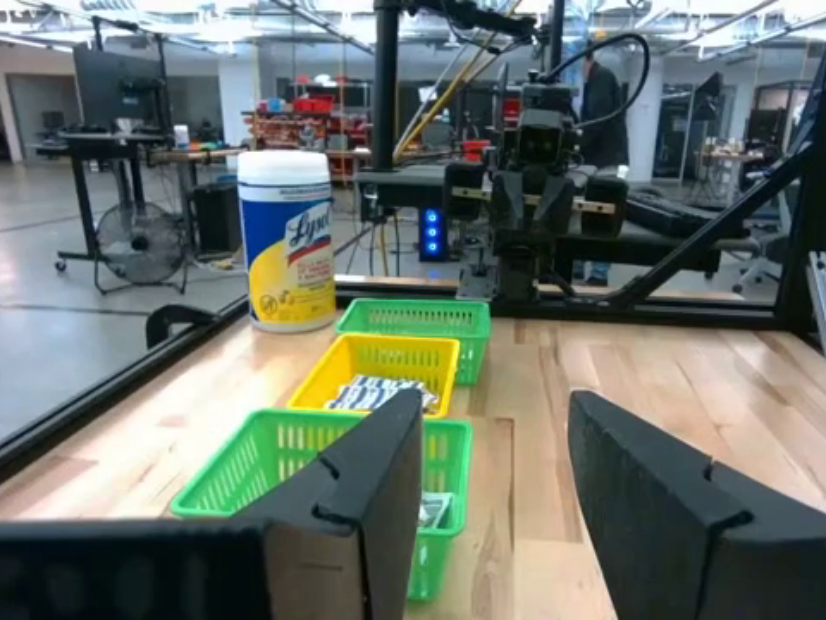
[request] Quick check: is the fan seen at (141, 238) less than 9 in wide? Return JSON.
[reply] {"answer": false}
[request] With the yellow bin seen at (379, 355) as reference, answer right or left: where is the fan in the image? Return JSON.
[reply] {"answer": "left"}
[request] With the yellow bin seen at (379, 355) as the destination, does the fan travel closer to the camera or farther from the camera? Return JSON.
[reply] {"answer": "closer"}
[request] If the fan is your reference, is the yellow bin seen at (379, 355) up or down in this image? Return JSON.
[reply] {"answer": "down"}
